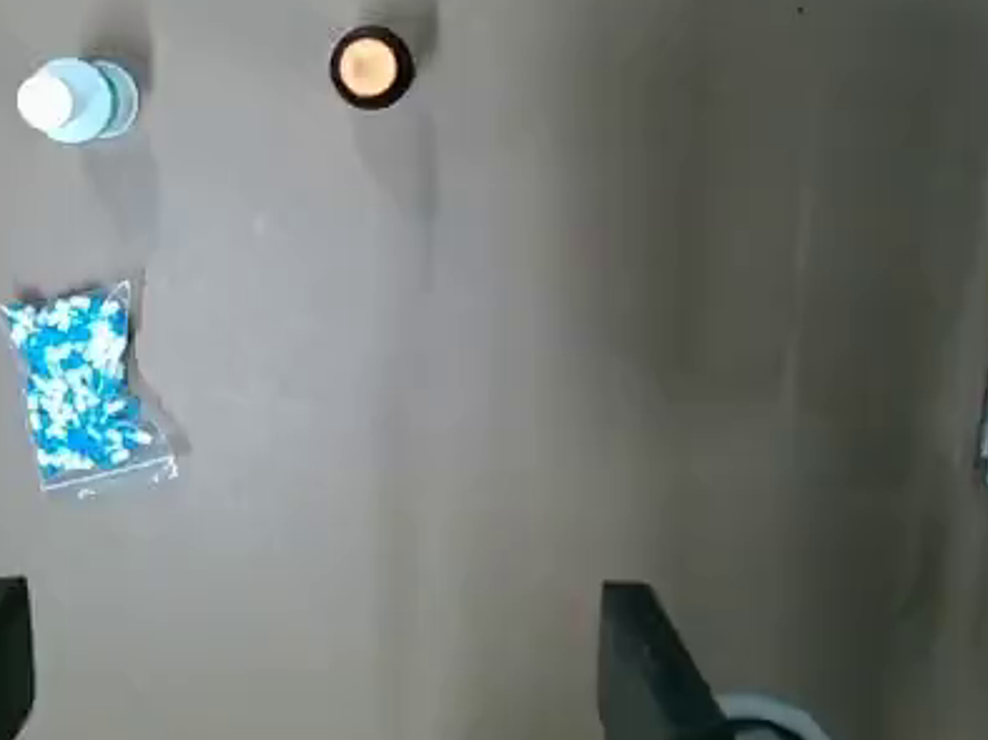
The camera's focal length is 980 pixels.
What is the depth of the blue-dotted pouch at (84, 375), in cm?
66.2
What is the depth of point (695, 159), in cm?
59.1
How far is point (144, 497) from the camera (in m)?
0.649
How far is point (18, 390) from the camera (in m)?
0.638
